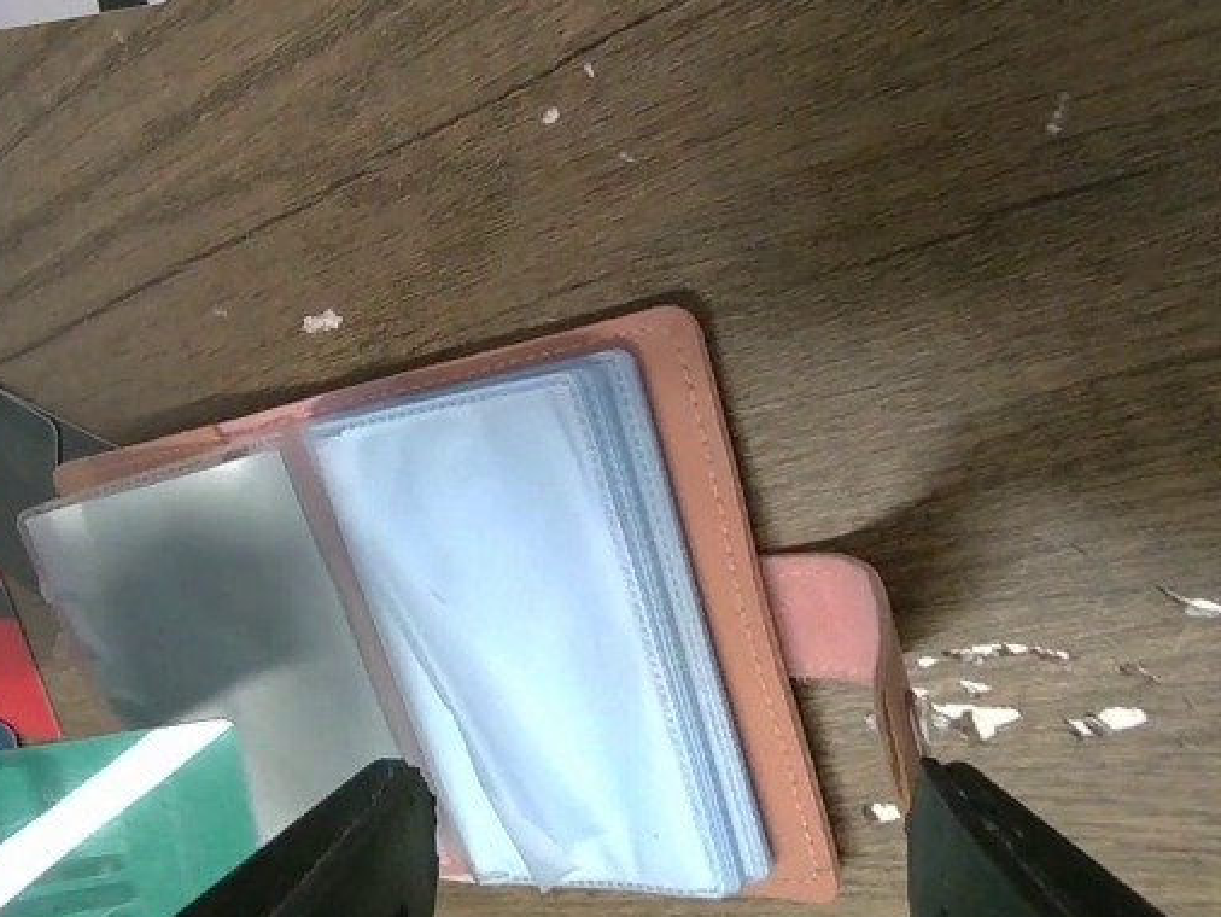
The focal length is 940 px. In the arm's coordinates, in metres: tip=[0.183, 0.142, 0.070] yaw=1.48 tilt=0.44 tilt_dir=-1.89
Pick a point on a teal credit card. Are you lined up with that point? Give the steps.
Teal credit card: at (68, 843)
Going straight down, the gripper lands at: (831, 587)
Offset right in the picture ≈ -0.105 m
Offset up in the picture ≈ -0.041 m
Picture right, in the arm's axes = (cos(yaw), sin(yaw)) = (cos(1.48), sin(1.48)) = (0.091, 0.996)
Picture up, in the arm's axes = (-sin(yaw), cos(yaw)) = (-0.996, 0.091)
Move = offset right × picture right + offset up × picture up = -0.105 × (0.091, 0.996) + (-0.041) × (-0.996, 0.091) = (0.031, -0.108) m
Goal = tip + move = (0.183, 0.142) + (0.031, -0.108) = (0.214, 0.034) m
Length of the move = √(0.031² + (-0.108)²) = 0.112 m
Lined up (within 0.02 m)? 0.112 ≥ 0.02, so no
